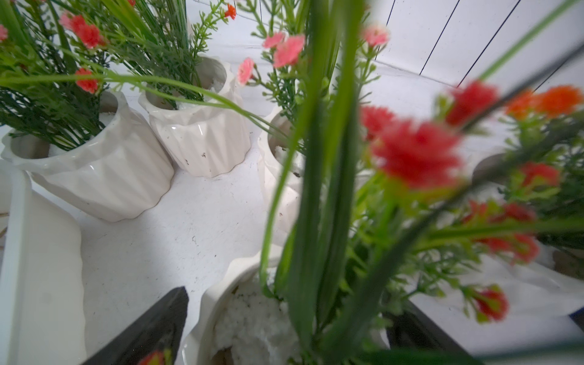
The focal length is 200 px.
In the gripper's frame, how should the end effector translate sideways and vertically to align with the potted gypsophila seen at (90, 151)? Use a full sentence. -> The sideways and vertical offset from the gripper's axis to the potted gypsophila seen at (90, 151) is 14.1 cm left and 4.1 cm up.
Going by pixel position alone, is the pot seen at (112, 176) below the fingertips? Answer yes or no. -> No.
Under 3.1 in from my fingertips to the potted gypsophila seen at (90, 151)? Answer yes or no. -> No
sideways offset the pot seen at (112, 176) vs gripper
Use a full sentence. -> Centering the tool tip on the pot seen at (112, 176) calls for a sideways translation of 13.9 cm left.
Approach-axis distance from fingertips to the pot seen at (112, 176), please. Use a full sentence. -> In the gripper's forward direction, the gap from the tips to the pot seen at (112, 176) measures 8.5 cm.
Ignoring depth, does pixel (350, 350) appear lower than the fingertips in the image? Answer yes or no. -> Yes.
